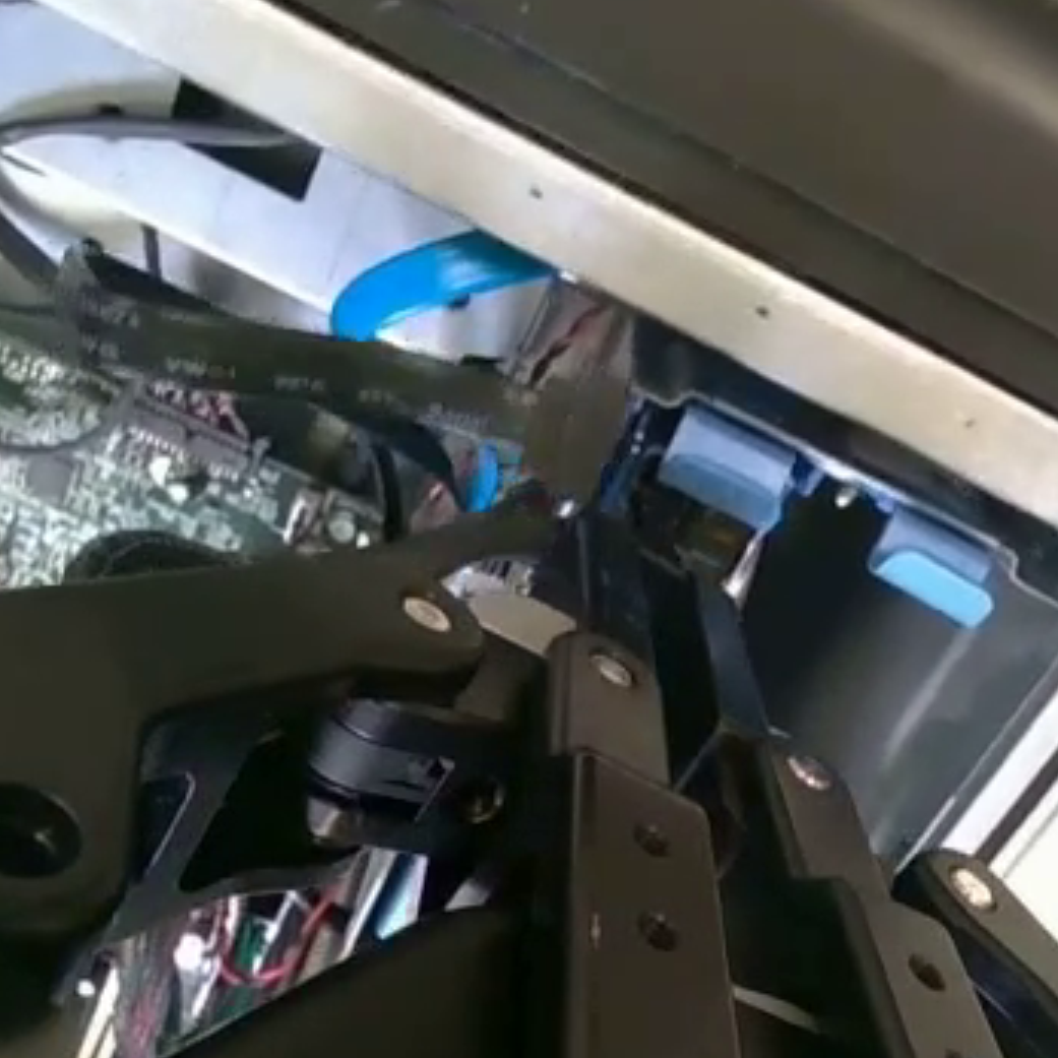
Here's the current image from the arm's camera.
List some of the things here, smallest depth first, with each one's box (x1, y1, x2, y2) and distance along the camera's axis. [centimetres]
- blue flat cable: [329, 232, 552, 341], 14.4 cm
- black cable: [369, 439, 409, 543], 29.6 cm

